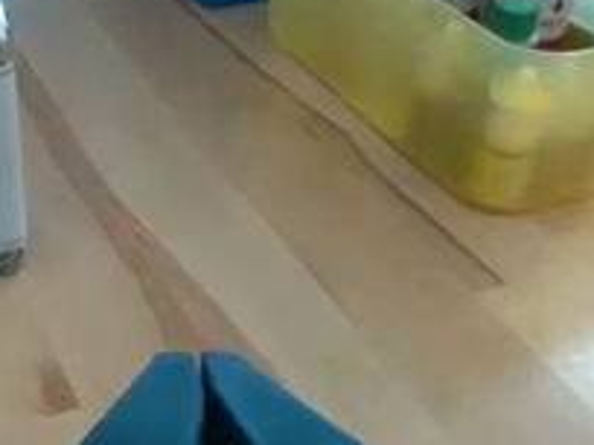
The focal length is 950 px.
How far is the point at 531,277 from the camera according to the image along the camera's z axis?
0.33 m

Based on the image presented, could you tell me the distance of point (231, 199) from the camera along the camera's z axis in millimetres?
344

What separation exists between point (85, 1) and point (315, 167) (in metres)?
0.18

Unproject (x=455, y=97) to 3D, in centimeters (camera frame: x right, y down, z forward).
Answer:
(5.3, -4.3, 34.2)

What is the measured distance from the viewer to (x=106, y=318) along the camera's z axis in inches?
11.24

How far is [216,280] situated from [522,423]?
0.327 ft

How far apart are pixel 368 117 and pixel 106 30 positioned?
13.8cm

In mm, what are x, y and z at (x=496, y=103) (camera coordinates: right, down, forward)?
(63, -39, 326)

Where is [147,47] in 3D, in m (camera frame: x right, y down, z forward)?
(-0.070, -0.081, 0.436)

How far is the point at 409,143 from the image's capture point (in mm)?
376

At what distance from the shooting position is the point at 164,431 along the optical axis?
0.08m

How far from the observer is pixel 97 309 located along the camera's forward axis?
0.29 m

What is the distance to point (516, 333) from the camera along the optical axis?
0.992 ft

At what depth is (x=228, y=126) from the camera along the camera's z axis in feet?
1.26

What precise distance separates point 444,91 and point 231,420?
27.2 cm

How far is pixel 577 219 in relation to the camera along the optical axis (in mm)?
357

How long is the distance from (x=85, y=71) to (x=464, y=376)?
0.22 meters
